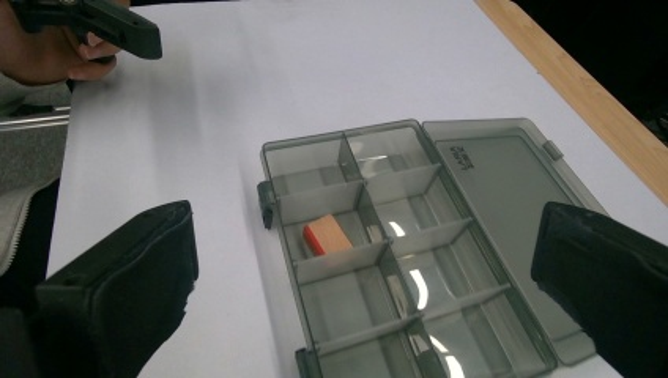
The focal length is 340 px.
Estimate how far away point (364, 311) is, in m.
0.235
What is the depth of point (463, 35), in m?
0.434
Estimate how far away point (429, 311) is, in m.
0.202
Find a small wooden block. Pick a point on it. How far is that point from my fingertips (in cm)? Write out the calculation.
Where the fingertips would meet: at (360, 208), depth ≈ 11.2 cm
Small wooden block: at (325, 238), depth ≈ 24.6 cm
Ahead = object depth − fingertip depth = 24.6 − 11.2 = 13.4 cm
Right of the fingertips ≈ -1.5 cm
Down from the fingertips ≈ 2.9 cm
Total distance = √(ahead² + right² + down²) = √(13.4² + (-1.5)² + 2.9²) = 13.8 cm
